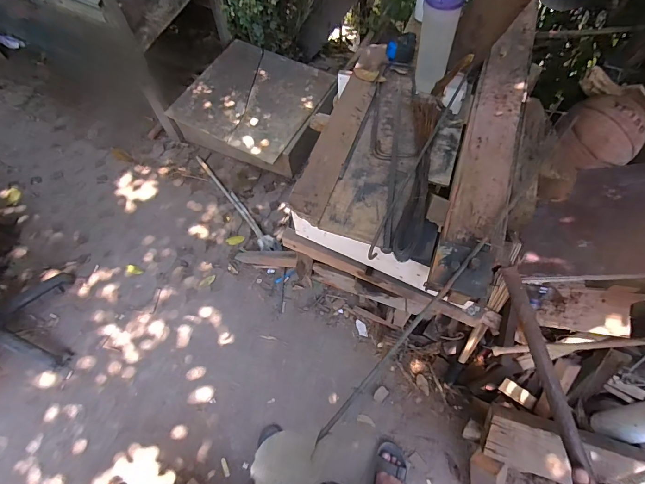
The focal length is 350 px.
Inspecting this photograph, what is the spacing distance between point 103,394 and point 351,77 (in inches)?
55.53

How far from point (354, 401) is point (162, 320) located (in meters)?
0.836

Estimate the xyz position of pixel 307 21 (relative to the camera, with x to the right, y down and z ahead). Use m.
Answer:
(-0.068, -1.051, 1.685)

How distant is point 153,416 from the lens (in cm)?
127.7

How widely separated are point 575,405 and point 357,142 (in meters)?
0.969

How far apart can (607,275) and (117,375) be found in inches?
63.85

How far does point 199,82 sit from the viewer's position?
1.679 meters

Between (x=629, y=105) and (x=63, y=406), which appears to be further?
(x=63, y=406)

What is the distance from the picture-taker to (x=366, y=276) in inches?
33.44

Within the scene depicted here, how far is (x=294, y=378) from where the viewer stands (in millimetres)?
1318

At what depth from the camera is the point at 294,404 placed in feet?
4.182

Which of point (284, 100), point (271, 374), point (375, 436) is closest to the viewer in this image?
point (375, 436)

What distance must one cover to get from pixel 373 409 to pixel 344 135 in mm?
952

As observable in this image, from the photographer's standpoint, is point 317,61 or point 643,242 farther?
point 317,61

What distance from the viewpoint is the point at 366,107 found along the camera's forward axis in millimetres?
884

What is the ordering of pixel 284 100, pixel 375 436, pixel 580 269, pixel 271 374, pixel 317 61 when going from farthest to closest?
1. pixel 317 61
2. pixel 284 100
3. pixel 271 374
4. pixel 375 436
5. pixel 580 269

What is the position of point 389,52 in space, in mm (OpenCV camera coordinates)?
(183, -511, 947)

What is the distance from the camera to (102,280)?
1.505 metres

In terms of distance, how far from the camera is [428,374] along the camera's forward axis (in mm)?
1209

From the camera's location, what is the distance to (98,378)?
4.408 ft

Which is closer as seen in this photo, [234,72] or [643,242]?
[643,242]

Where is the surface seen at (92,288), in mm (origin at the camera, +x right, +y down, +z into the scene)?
(-970, 198, 1494)

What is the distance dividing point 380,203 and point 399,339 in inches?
27.06
